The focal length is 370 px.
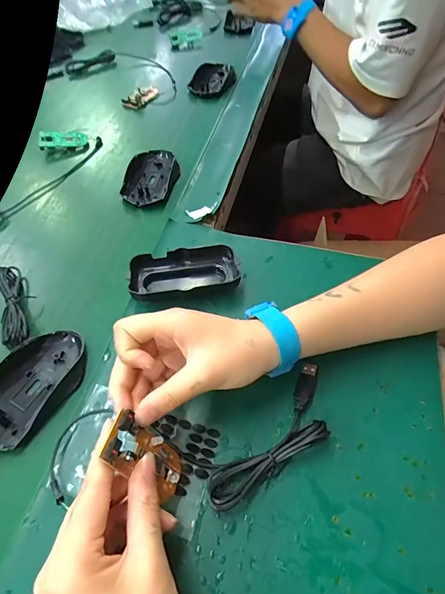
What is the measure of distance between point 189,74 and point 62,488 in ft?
2.28

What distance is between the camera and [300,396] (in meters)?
0.31

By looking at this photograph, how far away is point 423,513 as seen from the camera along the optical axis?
0.27 metres

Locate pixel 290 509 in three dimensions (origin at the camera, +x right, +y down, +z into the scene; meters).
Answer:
(0.049, 0.154, 0.268)

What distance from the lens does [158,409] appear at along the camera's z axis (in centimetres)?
25.7

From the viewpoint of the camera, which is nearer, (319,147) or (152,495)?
(152,495)

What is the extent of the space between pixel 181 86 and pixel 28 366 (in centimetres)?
56.8

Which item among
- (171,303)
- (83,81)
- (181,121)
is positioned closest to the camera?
(171,303)

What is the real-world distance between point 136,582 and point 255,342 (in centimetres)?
15.6

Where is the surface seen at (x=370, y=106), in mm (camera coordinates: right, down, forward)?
(253, -326, 633)

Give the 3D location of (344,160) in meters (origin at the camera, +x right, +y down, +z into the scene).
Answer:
(0.251, -0.280, 0.759)

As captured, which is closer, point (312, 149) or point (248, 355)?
point (248, 355)

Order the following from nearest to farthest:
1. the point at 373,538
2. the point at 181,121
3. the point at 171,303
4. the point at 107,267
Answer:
the point at 373,538, the point at 171,303, the point at 107,267, the point at 181,121

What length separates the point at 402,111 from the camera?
66.8 centimetres

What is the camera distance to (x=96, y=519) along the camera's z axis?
0.21m

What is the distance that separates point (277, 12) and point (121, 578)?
2.701ft

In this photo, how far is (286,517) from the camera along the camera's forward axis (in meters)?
0.27

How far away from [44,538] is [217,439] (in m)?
0.14

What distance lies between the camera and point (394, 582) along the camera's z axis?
24.3 cm

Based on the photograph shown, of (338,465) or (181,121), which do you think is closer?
(338,465)

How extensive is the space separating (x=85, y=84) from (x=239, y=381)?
69.8cm

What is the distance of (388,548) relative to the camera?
25.3 cm

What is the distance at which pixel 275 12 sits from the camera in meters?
0.67
